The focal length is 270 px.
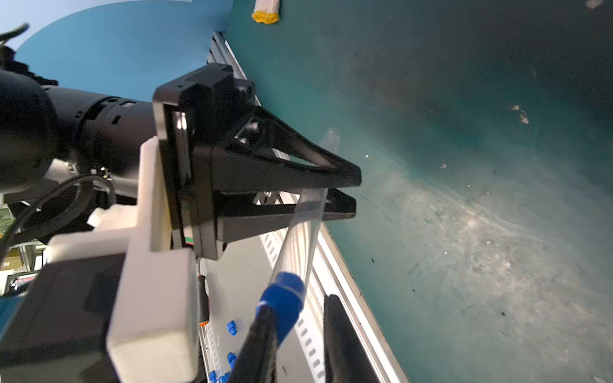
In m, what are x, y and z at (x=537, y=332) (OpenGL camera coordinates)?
(0.138, -0.078, -0.182)

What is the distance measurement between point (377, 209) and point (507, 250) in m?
0.102

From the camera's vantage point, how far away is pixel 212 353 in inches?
25.53

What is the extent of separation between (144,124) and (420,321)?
24.5cm

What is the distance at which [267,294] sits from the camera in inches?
3.89

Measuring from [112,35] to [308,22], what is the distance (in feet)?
1.367

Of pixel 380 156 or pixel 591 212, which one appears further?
pixel 380 156

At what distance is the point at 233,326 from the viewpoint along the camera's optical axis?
0.536 m

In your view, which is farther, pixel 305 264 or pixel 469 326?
pixel 469 326

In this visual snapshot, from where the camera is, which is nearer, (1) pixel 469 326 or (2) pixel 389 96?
(1) pixel 469 326

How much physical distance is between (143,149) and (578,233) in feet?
0.752

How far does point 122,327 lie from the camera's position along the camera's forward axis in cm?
6.9

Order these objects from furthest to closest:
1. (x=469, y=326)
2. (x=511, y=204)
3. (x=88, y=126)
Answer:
1. (x=469, y=326)
2. (x=511, y=204)
3. (x=88, y=126)

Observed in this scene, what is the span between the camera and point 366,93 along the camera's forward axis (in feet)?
0.877

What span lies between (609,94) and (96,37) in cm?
68.6

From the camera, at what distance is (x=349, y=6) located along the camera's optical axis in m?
0.276

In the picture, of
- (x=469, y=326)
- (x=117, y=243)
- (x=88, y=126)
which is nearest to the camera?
(x=117, y=243)

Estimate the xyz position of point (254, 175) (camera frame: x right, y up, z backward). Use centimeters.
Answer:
(-2.6, 0.8, -13.5)

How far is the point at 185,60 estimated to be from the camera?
1.880ft

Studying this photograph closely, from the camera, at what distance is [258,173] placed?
0.134 metres

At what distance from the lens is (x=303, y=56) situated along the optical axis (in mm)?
340

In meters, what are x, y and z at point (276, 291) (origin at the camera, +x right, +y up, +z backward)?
(-0.011, -0.031, -0.098)

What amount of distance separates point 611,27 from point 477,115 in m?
0.071
